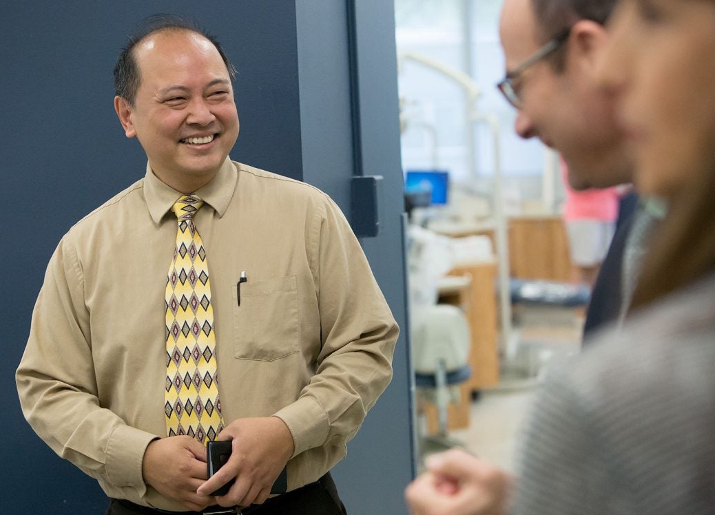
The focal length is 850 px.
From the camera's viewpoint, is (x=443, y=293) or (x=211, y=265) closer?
(x=211, y=265)

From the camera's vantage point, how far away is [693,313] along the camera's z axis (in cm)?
55

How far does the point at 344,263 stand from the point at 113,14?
3.43ft

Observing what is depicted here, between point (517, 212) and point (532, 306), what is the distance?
201 cm

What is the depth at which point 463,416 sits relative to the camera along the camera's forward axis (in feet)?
16.9

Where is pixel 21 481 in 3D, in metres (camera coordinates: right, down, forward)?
(-0.97, 0.65, 2.45)

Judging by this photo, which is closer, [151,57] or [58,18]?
[151,57]

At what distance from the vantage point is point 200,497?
5.36 ft

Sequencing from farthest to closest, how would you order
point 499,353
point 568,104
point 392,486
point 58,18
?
1. point 499,353
2. point 392,486
3. point 58,18
4. point 568,104

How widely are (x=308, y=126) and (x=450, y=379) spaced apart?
251 cm

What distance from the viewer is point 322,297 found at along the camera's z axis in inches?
72.5

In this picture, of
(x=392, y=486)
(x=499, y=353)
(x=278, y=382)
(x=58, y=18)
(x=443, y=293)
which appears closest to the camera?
(x=278, y=382)

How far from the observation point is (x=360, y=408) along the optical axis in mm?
1797

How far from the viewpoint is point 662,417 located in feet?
1.75

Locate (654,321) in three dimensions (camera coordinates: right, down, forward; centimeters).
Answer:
(20, 4, 57)

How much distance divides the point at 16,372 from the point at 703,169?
1580 mm

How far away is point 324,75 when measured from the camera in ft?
7.87

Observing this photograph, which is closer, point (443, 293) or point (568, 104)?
point (568, 104)

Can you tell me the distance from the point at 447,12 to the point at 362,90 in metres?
6.31

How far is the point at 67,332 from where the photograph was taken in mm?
1815

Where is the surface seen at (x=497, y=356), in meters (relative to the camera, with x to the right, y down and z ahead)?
(1.03, 0.73, 6.20)

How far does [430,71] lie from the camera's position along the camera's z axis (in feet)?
27.8

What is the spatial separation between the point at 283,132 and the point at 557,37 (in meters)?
1.33
